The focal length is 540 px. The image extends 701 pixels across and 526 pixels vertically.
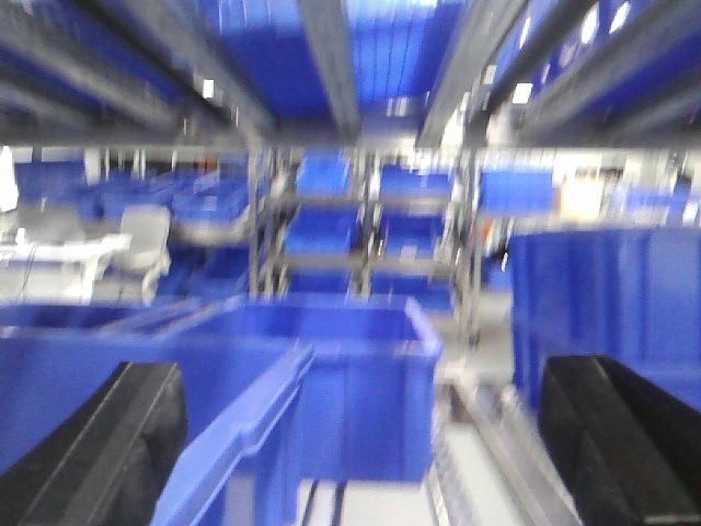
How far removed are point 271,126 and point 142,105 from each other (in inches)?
8.82

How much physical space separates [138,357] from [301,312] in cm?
44.9

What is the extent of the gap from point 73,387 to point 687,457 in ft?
1.800

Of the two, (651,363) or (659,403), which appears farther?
(651,363)

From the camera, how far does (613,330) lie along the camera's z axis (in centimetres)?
61.4

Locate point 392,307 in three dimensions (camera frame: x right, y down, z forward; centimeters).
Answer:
(7.6, 11.0, 97.1)

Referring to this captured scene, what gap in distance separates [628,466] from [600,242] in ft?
2.009

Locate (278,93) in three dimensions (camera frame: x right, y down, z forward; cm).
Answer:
(-11.6, -24.8, 87.9)

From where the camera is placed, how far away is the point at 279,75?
0.798 m

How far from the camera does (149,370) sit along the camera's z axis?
11.4 cm

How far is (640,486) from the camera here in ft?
0.269

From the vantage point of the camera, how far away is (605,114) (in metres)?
1.049

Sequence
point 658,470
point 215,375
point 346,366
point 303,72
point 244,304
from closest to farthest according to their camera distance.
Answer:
point 658,470 → point 215,375 → point 346,366 → point 303,72 → point 244,304

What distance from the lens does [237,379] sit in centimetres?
51.3

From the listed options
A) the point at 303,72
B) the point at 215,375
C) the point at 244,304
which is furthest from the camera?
the point at 244,304

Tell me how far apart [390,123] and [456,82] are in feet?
0.741

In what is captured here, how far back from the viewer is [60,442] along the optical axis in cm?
9.3

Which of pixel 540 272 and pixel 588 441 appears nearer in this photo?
pixel 588 441

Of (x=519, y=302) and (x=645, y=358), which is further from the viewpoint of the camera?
(x=519, y=302)

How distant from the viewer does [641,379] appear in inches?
4.07

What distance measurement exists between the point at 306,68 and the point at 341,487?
0.571 m

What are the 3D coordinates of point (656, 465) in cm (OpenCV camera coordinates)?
(4.7, 3.4, 8.4)

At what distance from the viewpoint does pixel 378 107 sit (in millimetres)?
969
